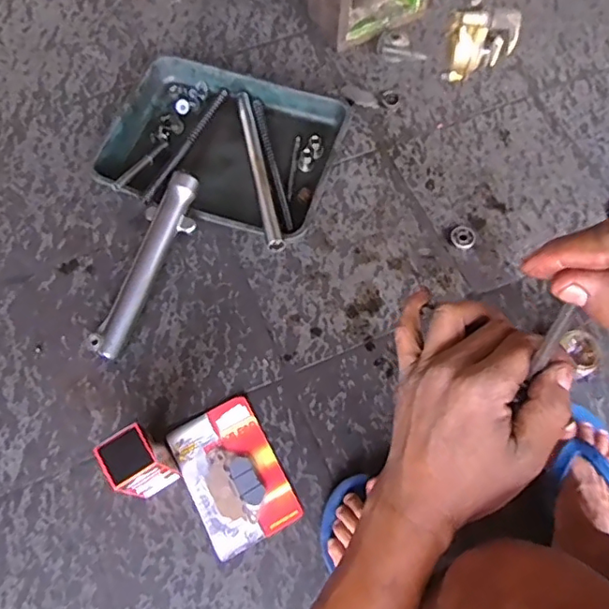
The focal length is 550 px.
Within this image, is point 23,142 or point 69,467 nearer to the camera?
point 69,467

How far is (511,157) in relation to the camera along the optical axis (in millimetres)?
905

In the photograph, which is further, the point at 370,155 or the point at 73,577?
the point at 370,155

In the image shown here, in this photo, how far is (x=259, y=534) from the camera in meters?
0.682

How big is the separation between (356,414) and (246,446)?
15.2 cm

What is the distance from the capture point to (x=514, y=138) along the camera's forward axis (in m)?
0.921

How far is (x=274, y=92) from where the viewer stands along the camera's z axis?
2.972 feet

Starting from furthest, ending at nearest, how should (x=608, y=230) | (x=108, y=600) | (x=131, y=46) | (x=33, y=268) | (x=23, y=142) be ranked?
(x=131, y=46), (x=23, y=142), (x=33, y=268), (x=108, y=600), (x=608, y=230)

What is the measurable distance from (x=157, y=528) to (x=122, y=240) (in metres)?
0.422

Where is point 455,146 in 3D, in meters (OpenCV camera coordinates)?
(0.250, -0.261, 0.911)

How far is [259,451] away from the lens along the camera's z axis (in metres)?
0.720

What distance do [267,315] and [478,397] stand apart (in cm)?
51.4

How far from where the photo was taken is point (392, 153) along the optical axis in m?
0.907

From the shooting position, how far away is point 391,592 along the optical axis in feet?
1.043

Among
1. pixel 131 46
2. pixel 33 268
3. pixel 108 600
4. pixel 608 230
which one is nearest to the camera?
pixel 608 230

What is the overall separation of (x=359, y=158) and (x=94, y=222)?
0.431 meters

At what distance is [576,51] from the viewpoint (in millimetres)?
1001

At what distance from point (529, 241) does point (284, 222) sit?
376 millimetres

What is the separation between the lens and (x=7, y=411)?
0.739 m

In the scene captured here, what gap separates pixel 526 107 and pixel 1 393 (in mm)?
934

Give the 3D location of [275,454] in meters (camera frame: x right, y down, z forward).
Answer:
(-0.037, 0.196, 0.719)

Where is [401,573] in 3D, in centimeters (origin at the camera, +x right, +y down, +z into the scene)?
(5.6, 15.5, 31.8)

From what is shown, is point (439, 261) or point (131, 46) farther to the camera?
point (131, 46)
